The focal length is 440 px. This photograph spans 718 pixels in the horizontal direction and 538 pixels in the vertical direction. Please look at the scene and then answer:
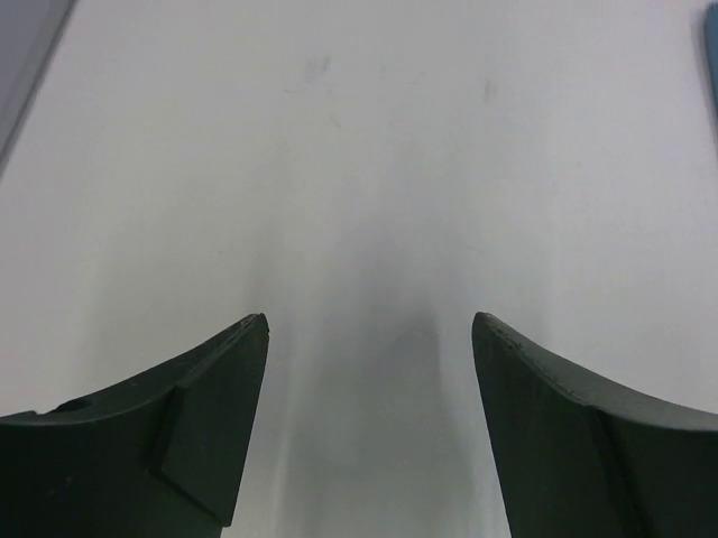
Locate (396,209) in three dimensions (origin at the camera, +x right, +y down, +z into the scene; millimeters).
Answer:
(15, -28, 205)

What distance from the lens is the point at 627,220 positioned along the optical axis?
191 mm

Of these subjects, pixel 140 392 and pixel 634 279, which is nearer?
pixel 140 392

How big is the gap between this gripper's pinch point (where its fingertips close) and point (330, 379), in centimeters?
4.5

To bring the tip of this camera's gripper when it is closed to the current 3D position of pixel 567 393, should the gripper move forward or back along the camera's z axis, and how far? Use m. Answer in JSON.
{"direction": "back", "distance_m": 0.068}

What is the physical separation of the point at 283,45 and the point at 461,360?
0.653 ft

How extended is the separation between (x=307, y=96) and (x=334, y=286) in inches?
4.26

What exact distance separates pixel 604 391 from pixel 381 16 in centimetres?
23.9

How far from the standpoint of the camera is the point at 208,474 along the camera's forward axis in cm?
9.8

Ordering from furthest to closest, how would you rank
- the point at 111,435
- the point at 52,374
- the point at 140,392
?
1. the point at 52,374
2. the point at 140,392
3. the point at 111,435

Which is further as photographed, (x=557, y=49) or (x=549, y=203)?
(x=557, y=49)

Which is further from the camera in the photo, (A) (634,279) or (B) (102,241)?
(B) (102,241)

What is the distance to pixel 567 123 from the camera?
21.1cm

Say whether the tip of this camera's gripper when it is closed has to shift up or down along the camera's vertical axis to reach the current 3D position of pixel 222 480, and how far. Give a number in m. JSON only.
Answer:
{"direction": "down", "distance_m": 0.033}

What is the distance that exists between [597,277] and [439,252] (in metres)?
0.067

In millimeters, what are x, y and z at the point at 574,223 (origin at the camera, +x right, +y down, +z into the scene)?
(93, -20, 193)

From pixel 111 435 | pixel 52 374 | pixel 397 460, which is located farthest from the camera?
pixel 52 374

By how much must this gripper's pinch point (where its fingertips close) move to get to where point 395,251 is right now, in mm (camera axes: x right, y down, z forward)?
(13, -27, 49)

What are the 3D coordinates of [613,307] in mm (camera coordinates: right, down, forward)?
(102, 16, 179)

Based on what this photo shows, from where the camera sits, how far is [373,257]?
0.198m

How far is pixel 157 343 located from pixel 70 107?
15.9 centimetres

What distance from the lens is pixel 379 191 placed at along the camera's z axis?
0.209 meters

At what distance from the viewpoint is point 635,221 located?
19.1 centimetres

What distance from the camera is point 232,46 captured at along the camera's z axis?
253mm

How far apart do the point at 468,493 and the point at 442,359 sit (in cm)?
5.0

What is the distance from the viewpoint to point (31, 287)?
0.696ft

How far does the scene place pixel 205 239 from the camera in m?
0.211
